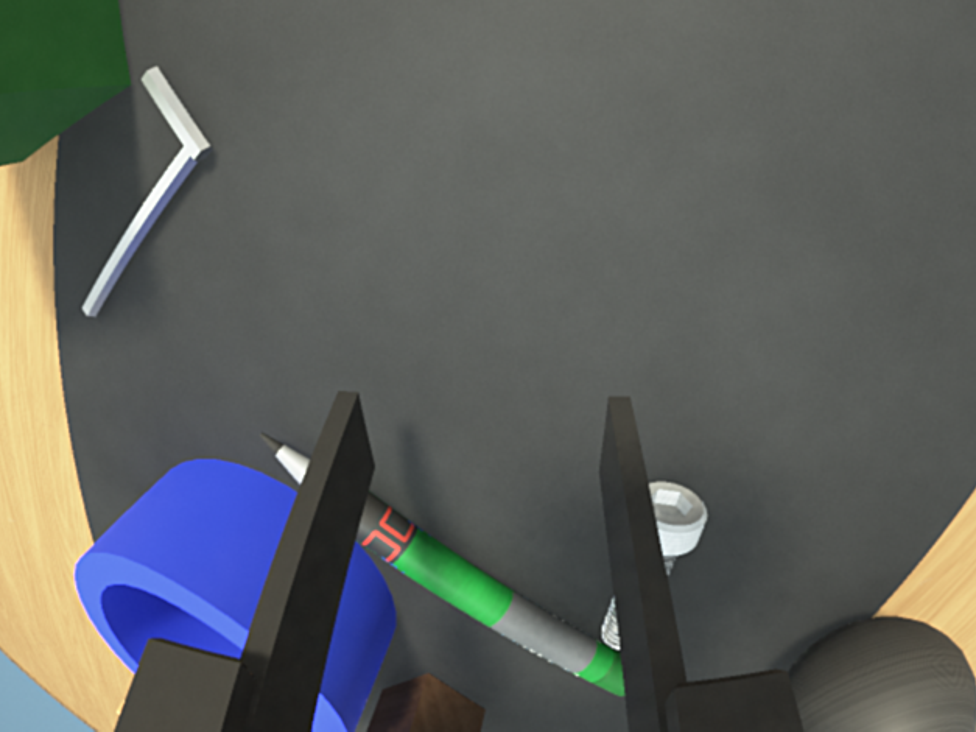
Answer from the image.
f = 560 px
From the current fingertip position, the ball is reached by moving ten centimetres right, five centimetres down and five centimetres back.
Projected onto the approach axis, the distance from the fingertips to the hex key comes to three centimetres.
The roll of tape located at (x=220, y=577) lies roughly eight centimetres from the fingertips.
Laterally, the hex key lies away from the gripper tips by eight centimetres left.
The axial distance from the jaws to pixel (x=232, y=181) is three centimetres.
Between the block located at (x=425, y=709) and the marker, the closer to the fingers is the marker.
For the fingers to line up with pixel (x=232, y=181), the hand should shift six centimetres left.
